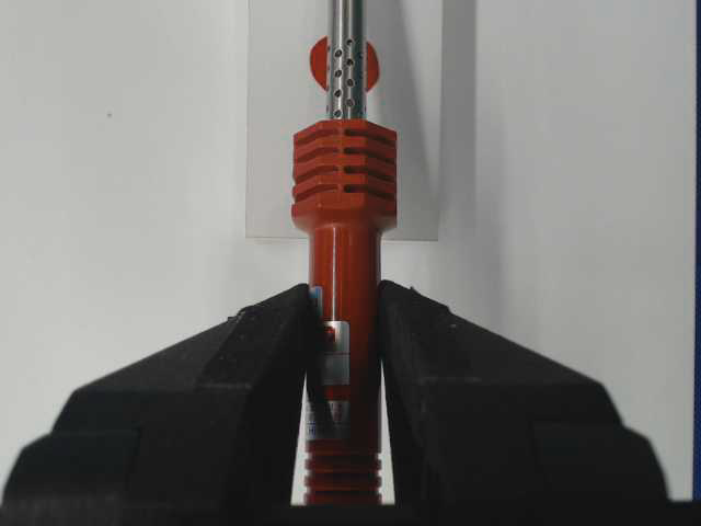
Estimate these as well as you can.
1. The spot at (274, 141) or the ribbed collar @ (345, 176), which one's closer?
That would be the ribbed collar @ (345, 176).
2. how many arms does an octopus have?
an octopus has eight arms.
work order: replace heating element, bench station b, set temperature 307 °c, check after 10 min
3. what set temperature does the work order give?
307 °c
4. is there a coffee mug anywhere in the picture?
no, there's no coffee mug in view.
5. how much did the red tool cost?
can't tell from the photo
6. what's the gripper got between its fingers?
it's holding a red-handled tool with a perforated metal tube, which looks like a soldering iron.
